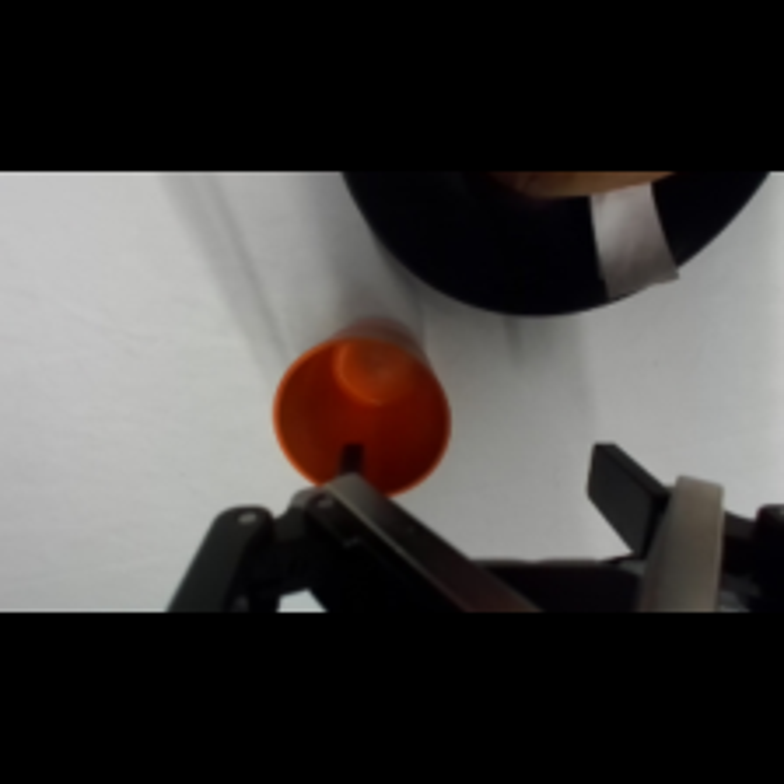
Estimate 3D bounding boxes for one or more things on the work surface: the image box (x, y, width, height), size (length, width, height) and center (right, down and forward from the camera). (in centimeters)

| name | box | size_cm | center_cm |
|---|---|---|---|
| orange plastic cup | [273, 322, 179, 175] | [7.6, 7.5, 7.7] | [-1.1, 0.1, 22.6] |

